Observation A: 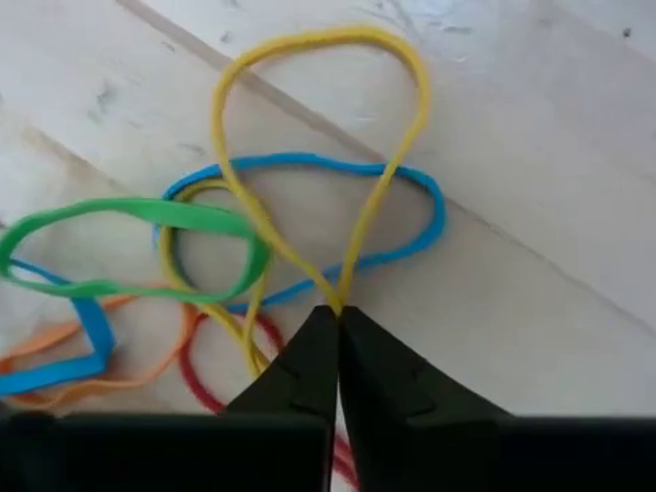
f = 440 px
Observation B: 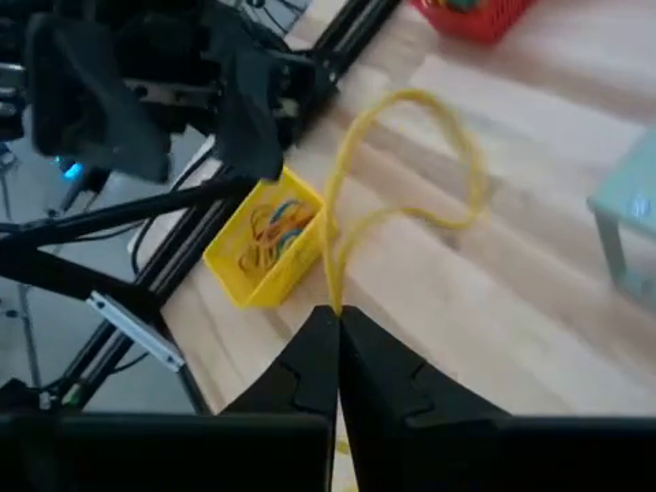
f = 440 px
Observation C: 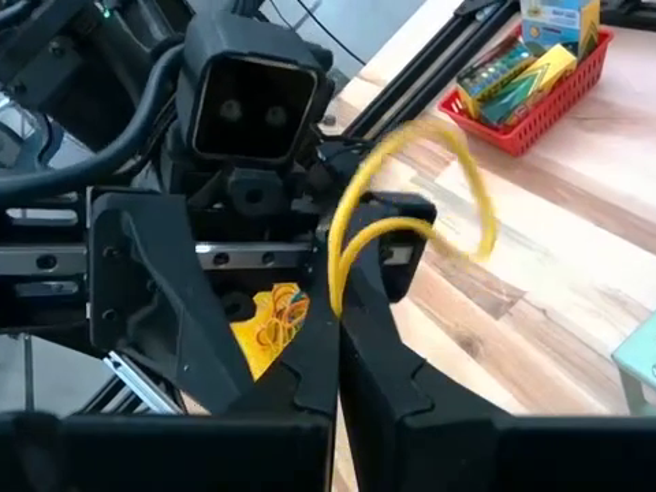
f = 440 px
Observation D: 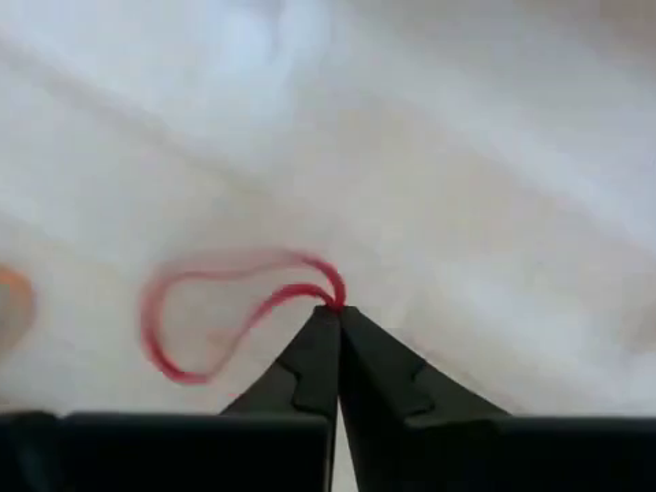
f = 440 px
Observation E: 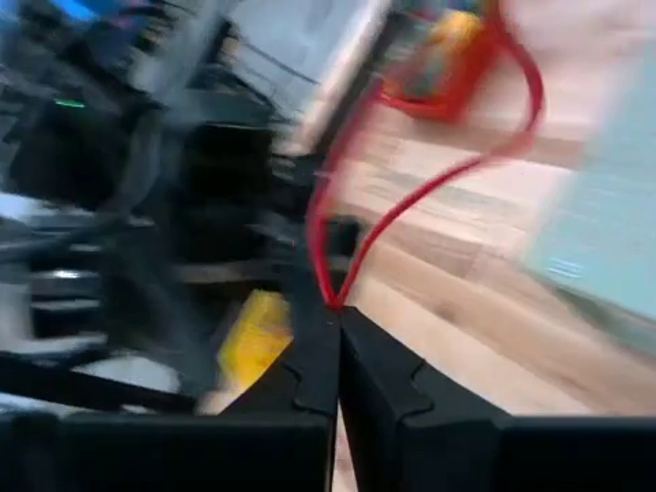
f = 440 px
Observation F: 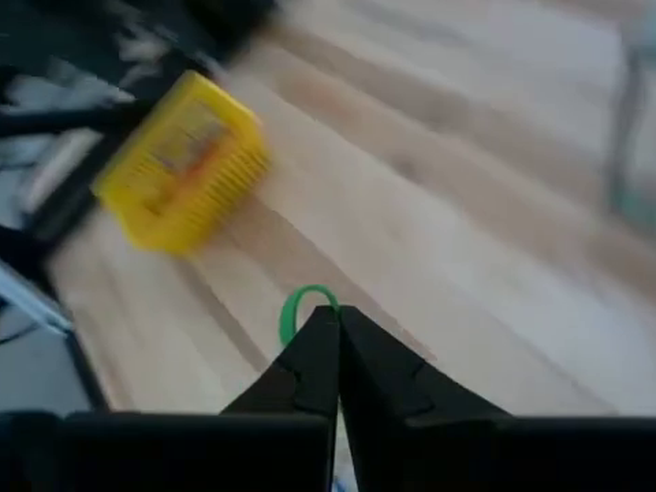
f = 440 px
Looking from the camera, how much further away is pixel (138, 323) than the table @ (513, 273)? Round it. 4 in
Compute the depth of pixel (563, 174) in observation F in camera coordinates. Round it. 12 in
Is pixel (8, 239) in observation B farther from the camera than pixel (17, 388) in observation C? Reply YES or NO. NO
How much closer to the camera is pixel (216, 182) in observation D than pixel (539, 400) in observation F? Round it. 5 in
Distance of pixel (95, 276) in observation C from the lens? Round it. 6 in
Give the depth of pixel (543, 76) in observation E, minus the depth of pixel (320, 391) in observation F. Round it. 16 in
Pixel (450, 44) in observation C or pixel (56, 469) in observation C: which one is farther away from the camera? Pixel (450, 44) in observation C
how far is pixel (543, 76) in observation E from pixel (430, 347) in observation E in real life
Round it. 12 in
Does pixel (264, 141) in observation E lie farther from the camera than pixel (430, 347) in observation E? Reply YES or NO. NO
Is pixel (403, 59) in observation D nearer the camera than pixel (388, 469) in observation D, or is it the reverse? Pixel (388, 469) in observation D
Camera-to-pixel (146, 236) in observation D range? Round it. 5 in
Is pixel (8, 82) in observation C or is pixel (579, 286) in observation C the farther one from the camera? Pixel (579, 286) in observation C
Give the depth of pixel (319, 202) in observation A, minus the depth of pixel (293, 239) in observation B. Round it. -17 in
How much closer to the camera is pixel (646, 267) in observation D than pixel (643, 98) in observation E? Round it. 4 in
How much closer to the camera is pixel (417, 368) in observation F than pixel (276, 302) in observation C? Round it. 20 in
